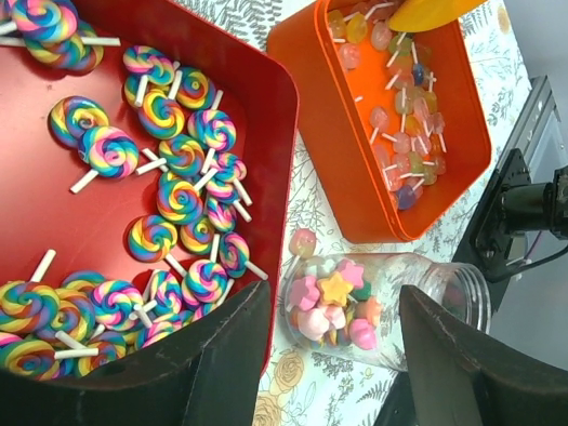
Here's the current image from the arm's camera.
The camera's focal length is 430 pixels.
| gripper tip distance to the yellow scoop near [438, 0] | 29.8 centimeters |
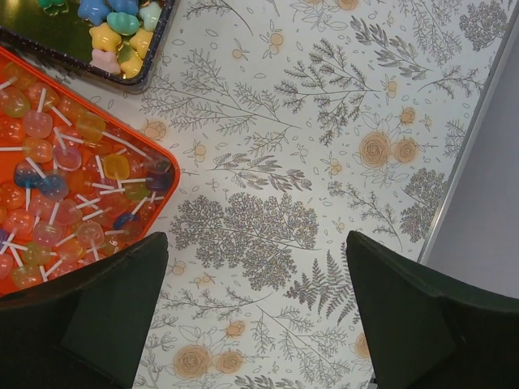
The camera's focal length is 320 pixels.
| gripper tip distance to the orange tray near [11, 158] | 24.1 centimeters |
